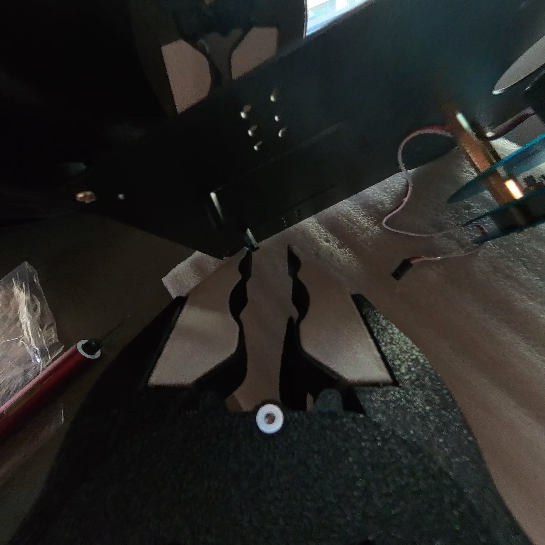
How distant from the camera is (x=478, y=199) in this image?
16.8 cm

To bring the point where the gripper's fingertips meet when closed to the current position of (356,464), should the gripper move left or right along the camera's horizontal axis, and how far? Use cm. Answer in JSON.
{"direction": "right", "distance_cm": 1.7}

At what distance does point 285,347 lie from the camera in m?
0.16

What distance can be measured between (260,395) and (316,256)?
0.11 meters

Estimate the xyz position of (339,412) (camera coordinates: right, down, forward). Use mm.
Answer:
(15, 32, 53)

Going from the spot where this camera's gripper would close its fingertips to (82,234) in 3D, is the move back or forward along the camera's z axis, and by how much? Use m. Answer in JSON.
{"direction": "forward", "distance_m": 0.087}

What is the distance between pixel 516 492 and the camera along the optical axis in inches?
4.62

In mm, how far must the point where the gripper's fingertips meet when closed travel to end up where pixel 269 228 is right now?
22

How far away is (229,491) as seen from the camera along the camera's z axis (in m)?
0.04

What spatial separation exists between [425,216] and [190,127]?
17.4 cm

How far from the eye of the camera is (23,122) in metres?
0.14

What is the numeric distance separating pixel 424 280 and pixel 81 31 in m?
0.27

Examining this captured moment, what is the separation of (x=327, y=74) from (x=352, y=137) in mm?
39

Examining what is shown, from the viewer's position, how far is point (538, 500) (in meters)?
0.12

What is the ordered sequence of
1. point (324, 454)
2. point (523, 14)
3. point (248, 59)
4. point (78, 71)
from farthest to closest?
point (78, 71) > point (248, 59) > point (523, 14) > point (324, 454)

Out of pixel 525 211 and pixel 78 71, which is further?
pixel 78 71

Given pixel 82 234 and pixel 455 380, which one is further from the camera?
pixel 82 234

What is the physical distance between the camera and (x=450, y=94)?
105mm

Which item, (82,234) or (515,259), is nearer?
(515,259)

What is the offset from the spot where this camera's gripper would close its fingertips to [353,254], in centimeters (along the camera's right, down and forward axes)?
(6.2, 0.1, 2.2)

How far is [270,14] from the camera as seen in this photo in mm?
114

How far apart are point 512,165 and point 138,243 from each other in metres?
0.26

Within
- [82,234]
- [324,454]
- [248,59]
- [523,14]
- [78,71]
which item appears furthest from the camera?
[82,234]

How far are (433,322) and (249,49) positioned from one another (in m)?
0.19

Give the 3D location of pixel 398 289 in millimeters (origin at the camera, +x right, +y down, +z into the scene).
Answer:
(88, 12, 160)

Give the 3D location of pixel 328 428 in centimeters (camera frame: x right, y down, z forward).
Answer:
(1.2, 3.4, 5.0)

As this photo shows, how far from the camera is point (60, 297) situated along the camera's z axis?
219 millimetres
